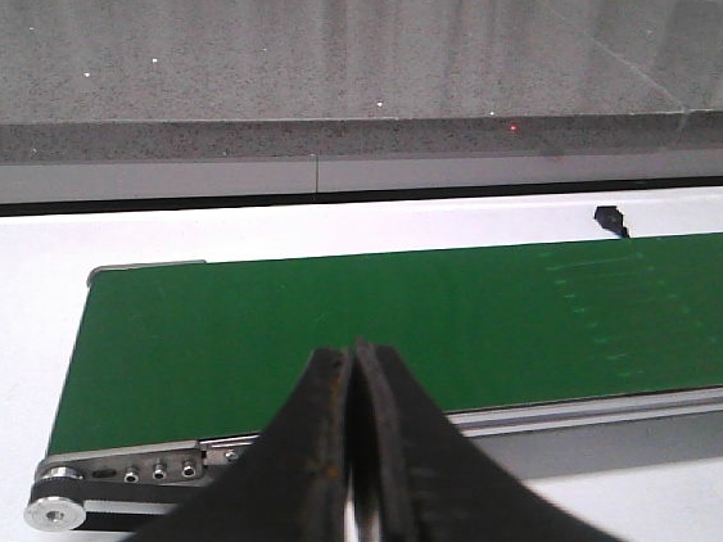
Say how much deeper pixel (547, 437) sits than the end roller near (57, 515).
Pixel (547, 437) sits 122 mm further back.
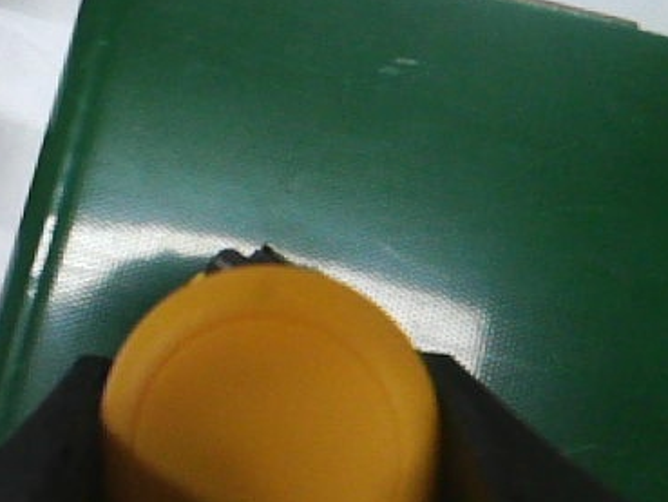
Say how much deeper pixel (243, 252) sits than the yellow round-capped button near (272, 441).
Pixel (243, 252) sits 72 mm further back.
